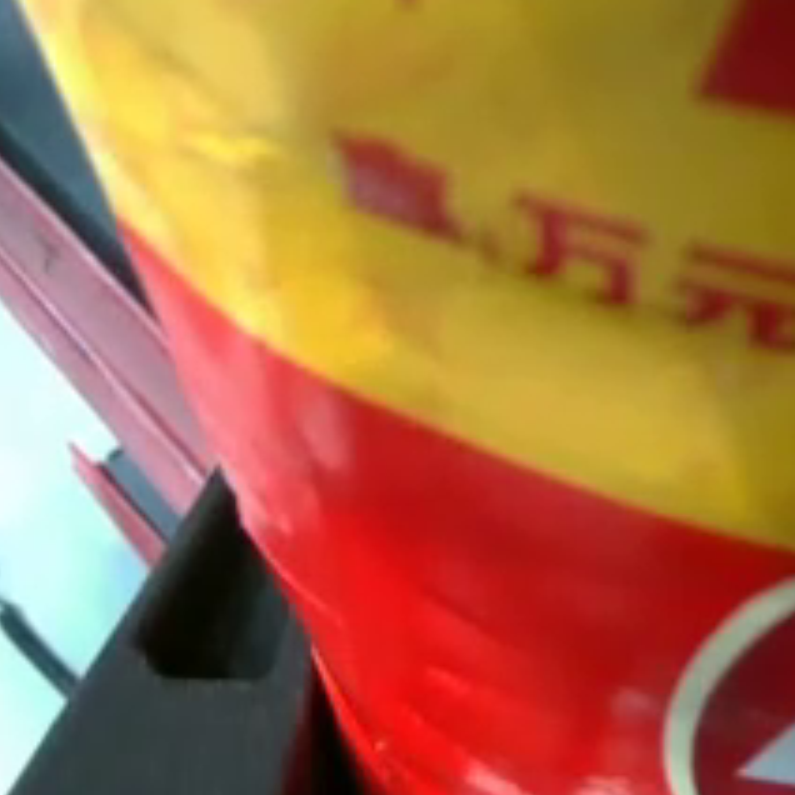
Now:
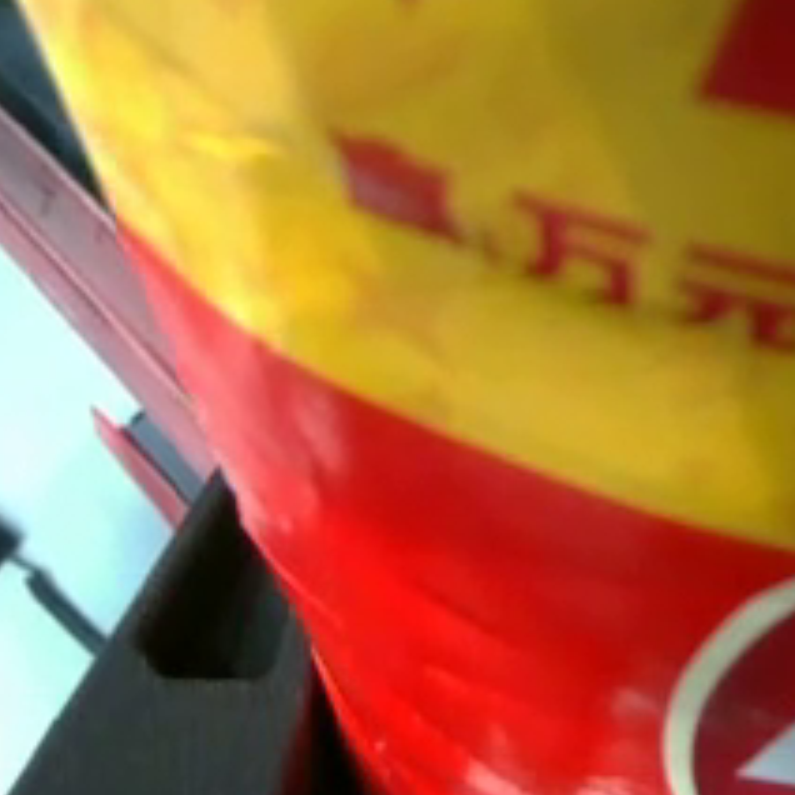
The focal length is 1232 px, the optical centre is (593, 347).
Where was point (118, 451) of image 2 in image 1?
[94, 487]
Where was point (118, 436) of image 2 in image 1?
[94, 472]
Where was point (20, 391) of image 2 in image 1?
out of view
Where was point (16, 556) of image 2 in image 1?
out of view
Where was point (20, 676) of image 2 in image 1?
out of view
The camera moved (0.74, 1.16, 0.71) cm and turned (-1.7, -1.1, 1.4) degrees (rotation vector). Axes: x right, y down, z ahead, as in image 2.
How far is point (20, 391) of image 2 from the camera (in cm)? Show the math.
In image 1: out of view, so can't triangulate
Estimated depth: about 154.3 cm
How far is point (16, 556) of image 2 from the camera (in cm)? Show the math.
In image 1: out of view, so can't triangulate
Estimated depth: about 142.3 cm
